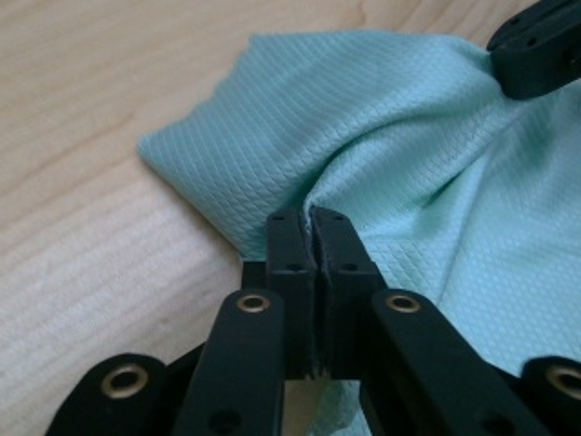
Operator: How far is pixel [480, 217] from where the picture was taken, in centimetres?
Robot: 15.0 centimetres
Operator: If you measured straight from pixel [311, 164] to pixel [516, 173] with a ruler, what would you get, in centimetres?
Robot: 10.8 centimetres
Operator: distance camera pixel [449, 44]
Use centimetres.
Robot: 13.3 centimetres
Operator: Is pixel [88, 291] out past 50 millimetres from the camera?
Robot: yes
